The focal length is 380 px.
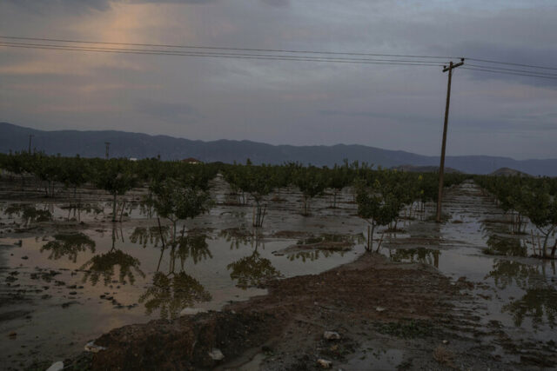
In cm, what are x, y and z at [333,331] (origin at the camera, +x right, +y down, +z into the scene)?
(142, 374, 967)

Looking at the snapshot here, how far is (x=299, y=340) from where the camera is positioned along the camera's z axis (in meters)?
9.21

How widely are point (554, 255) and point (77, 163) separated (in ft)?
134

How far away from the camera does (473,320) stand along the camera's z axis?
35.4ft

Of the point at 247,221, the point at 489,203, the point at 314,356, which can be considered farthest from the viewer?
the point at 489,203

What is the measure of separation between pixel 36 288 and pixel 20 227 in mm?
12261

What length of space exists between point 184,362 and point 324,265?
1062 cm

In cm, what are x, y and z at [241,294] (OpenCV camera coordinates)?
(-127, 374, 1299)

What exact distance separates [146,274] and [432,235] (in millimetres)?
19642

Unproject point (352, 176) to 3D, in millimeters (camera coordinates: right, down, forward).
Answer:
(9895, -1157, 50219)

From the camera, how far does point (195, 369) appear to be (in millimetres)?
7773

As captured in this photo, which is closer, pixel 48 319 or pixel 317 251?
pixel 48 319

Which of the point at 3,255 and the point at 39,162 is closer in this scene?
the point at 3,255

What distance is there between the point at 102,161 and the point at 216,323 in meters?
55.1

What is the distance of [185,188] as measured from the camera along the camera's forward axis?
1977 centimetres

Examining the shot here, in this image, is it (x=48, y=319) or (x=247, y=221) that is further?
(x=247, y=221)

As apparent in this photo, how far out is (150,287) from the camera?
13.3 metres

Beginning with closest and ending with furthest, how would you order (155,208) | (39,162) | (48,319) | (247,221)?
(48,319) → (155,208) → (247,221) → (39,162)

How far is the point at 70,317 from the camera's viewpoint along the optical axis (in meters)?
10.2

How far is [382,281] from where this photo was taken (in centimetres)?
1472

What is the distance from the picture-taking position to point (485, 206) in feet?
164

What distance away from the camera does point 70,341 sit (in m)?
8.77

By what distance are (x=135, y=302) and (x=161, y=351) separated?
14.5ft
